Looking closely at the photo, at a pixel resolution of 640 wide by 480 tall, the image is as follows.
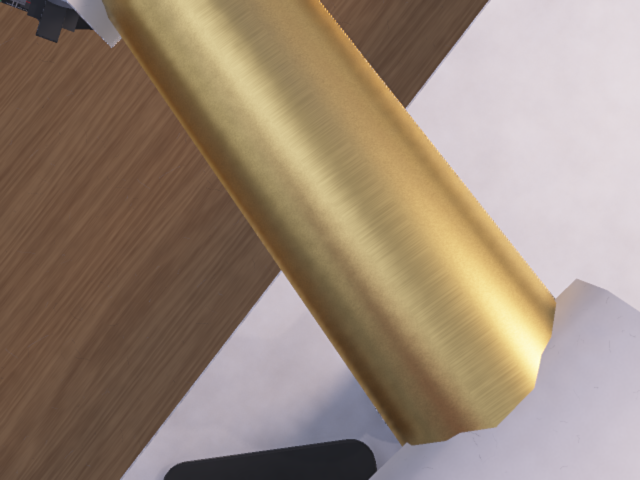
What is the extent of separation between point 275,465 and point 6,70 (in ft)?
3.410

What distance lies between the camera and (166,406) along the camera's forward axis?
1.557m

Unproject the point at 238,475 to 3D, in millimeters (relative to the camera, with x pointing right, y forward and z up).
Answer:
(-83, 872, -239)

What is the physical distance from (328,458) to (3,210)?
0.954 metres

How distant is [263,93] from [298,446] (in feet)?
2.054

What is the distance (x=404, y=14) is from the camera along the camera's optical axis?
62.45 inches

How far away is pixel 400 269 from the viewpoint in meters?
0.286

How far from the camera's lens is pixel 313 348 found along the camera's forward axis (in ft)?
2.910

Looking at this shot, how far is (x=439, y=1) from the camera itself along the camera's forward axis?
62.49 inches

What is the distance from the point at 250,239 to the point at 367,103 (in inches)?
49.94

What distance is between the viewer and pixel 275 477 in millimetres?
872

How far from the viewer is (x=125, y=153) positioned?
157.5cm

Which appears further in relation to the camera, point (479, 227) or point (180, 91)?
point (180, 91)

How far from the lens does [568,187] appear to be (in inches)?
35.20

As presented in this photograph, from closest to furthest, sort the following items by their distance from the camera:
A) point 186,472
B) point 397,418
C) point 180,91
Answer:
point 397,418 < point 180,91 < point 186,472

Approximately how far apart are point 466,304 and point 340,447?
24.55 inches

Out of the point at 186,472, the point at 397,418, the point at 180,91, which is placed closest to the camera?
the point at 397,418

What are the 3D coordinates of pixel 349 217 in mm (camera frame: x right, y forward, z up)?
(10, 293, 8)

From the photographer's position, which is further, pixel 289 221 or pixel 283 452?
pixel 283 452

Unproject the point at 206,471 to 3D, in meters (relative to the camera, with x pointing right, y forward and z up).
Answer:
(-0.115, 0.872, -0.235)

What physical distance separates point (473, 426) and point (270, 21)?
162 mm

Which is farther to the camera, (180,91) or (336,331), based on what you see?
(180,91)

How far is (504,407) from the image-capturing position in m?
0.270
